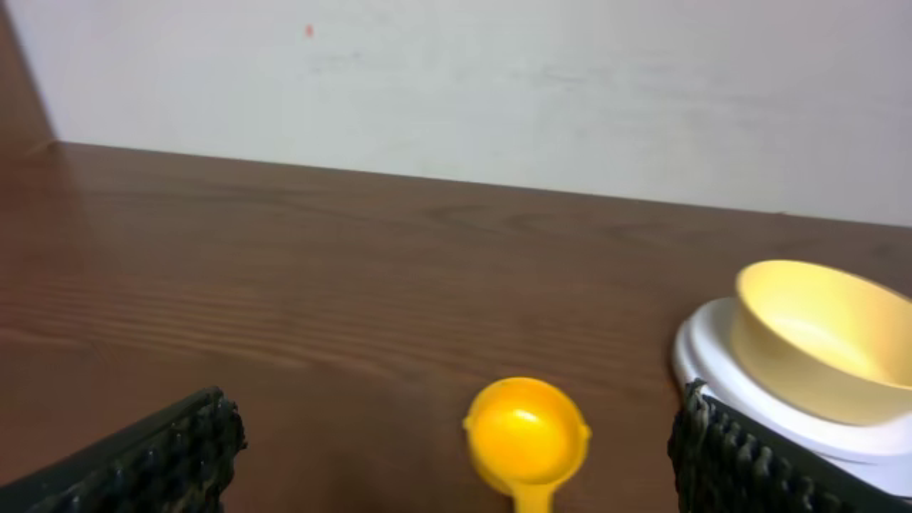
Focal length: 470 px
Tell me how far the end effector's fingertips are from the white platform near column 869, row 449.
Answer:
286 millimetres
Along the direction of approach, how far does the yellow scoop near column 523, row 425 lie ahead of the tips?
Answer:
132 millimetres
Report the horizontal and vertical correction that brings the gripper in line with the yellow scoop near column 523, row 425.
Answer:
right: 38 millimetres, down: 137 millimetres
